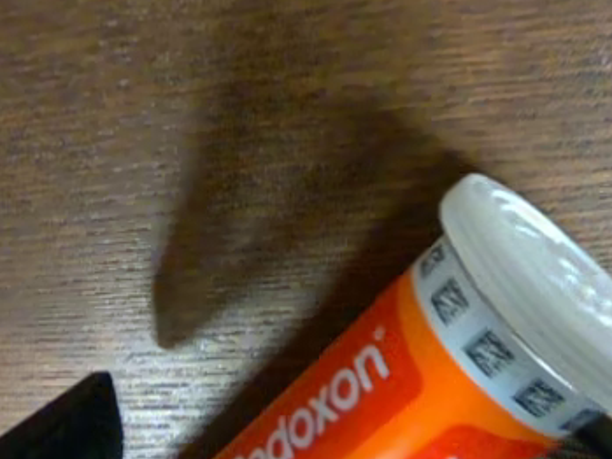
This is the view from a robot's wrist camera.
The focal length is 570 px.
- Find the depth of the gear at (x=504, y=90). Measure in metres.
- I can't tell, because I don't see any gear.
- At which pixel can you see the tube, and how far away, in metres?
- (x=462, y=356), 0.063 m
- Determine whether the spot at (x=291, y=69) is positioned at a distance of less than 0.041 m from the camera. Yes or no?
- no
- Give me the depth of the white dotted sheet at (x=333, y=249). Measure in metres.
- I can't tell, because I don't see any white dotted sheet.
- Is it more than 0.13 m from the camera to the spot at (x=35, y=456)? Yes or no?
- no
